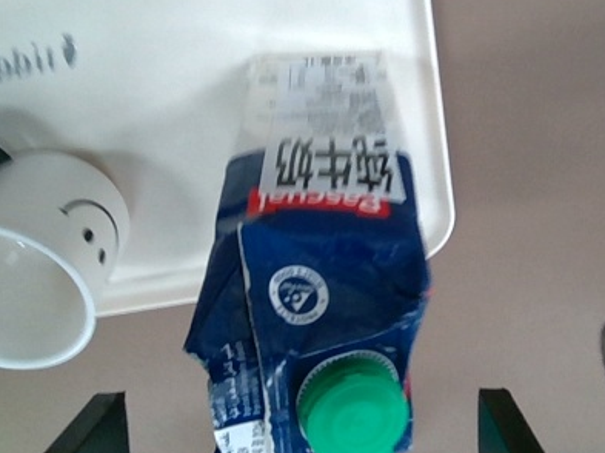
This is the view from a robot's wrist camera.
The separation between the fingertips and the dark-blue milk carton at column 316, row 304 measures 1 in.
